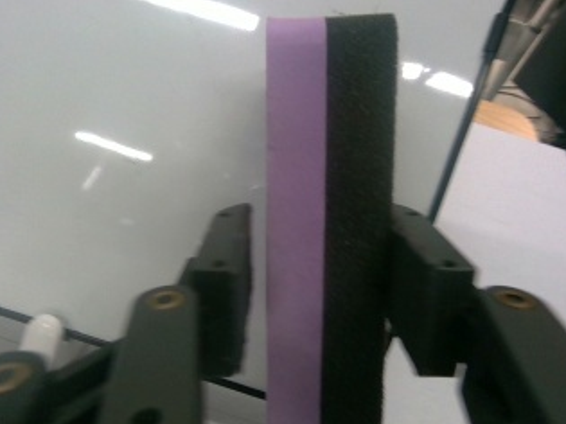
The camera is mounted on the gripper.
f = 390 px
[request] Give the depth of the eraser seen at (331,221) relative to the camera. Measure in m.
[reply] 0.077 meters.
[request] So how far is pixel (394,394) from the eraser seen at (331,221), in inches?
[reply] 5.5 inches.
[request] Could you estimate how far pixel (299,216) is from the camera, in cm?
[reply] 7.6 centimeters.
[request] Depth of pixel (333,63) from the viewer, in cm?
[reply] 7.2 centimeters.
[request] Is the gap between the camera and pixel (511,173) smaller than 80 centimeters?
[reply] Yes.
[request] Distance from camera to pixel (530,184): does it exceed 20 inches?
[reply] No.
